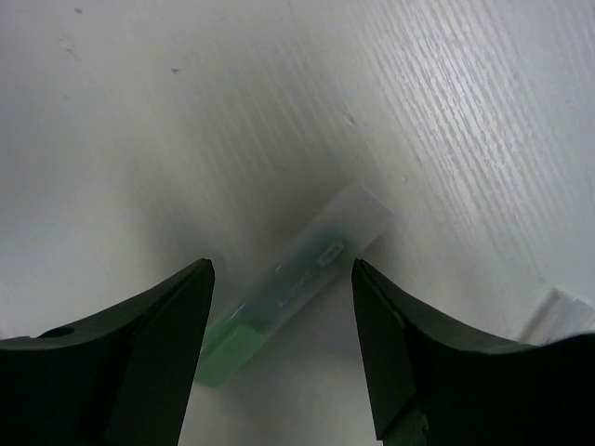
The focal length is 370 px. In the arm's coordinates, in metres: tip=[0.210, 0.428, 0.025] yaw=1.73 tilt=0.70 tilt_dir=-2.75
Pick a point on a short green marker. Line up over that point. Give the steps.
Short green marker: pixel (311, 263)
Where the gripper would land: (286, 263)
Gap right in the picture ≈ 0.011 m
Gap up in the picture ≈ 0.001 m
Picture right, in the arm's axes = (cos(yaw), sin(yaw)) = (cos(1.73), sin(1.73)) = (-0.159, 0.987)
Picture up, in the arm's axes = (-sin(yaw), cos(yaw)) = (-0.987, -0.159)
Move = gap right * picture right + gap up * picture up = 0.011 * (-0.159, 0.987) + 0.001 * (-0.987, -0.159) = (-0.003, 0.011) m
Goal = tip + move = (0.210, 0.428) + (-0.003, 0.011) = (0.207, 0.439) m
Length of the move = sqrt((-0.003)^2 + 0.011^2) = 0.011 m
Lined up to begin with (within 0.02 m)? 0.011 < 0.02, so yes
